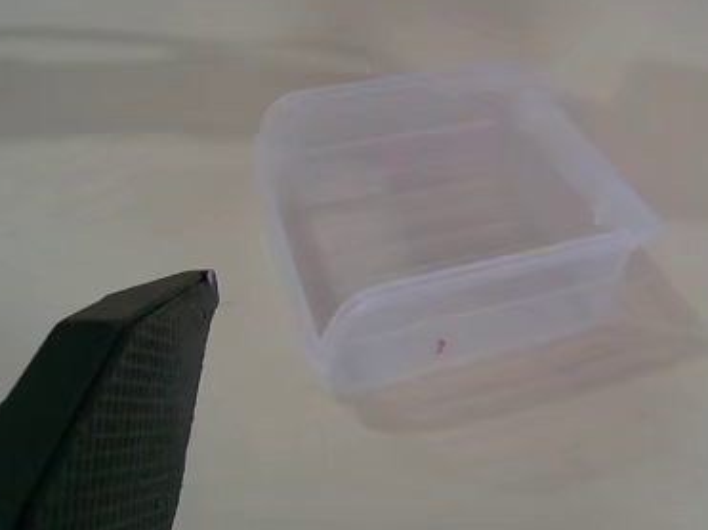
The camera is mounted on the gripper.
How far is the surface at (371, 225) from me, looking through this camera? I need it in inches. Answer in a sentence.
The surface at (371, 225) has a depth from the camera of 11.1 inches.
Tell me the distance from the camera to the surface at (111, 433). I need it in inches. Answer in a sentence.
Looking through the camera, the surface at (111, 433) is about 2.8 inches away.
Along the viewing direction, how far away is the surface at (90, 382)? I need it in inches. Tell me briefly.
The surface at (90, 382) sits 2.7 inches from the camera.
I'd like the distance from the camera to the surface at (537, 338). I need it in inches. Answer in a sentence.
As far as I can tell, the surface at (537, 338) is 9.6 inches from the camera.
